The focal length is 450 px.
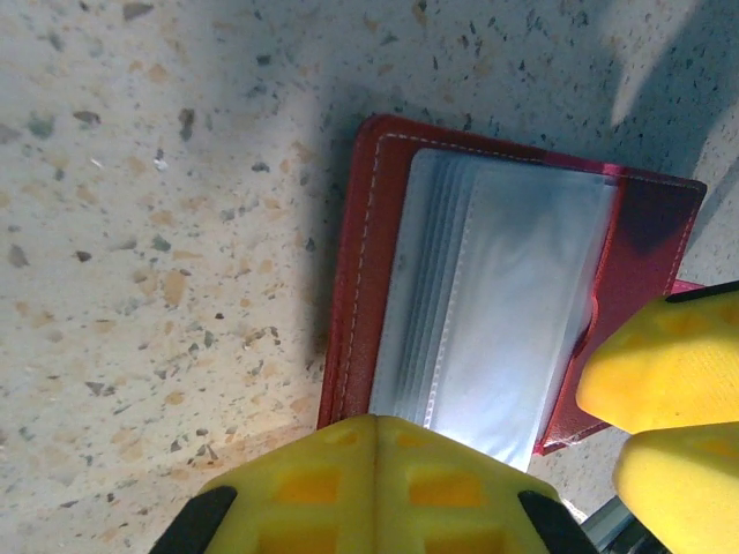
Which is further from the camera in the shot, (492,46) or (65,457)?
(492,46)

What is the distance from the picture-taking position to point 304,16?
6.9 cm

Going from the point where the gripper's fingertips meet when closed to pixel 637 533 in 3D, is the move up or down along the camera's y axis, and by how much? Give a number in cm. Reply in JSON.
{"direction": "down", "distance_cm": 15.7}

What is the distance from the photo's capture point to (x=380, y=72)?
0.080m

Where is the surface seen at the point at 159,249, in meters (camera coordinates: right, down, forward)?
(-0.031, -0.004, 0.067)

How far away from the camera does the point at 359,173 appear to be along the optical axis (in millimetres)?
76

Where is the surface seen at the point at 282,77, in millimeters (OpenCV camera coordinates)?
(-14, -31, 70)

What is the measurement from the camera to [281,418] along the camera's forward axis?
0.092 metres

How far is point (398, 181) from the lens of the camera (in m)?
0.080

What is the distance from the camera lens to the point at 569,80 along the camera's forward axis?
0.114 metres

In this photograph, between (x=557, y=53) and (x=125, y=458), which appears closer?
(x=125, y=458)

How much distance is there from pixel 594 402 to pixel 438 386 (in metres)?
0.048

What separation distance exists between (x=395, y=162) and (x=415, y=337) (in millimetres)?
35

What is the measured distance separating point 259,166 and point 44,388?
0.045m

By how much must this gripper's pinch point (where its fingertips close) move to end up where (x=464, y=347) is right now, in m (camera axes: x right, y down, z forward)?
(0.020, -0.018, 0.007)

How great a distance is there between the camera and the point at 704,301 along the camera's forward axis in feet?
0.393

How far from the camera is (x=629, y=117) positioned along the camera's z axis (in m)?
0.139

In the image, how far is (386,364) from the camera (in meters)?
0.092

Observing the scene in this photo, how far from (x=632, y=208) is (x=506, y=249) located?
0.072 meters

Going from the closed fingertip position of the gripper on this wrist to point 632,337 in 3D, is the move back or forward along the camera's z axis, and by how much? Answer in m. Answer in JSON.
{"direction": "forward", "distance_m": 0.023}

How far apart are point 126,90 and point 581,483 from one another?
0.255 m

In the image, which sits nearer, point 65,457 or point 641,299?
point 65,457

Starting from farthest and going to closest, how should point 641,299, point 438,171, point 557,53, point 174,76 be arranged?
point 641,299 → point 557,53 → point 438,171 → point 174,76

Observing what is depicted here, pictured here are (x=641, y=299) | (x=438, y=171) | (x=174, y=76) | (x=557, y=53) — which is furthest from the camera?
(x=641, y=299)

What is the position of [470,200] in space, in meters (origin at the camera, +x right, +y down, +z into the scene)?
(0.019, -0.014, 0.085)

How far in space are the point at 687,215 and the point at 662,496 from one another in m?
0.125

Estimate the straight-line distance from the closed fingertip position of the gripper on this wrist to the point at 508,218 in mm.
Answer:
54
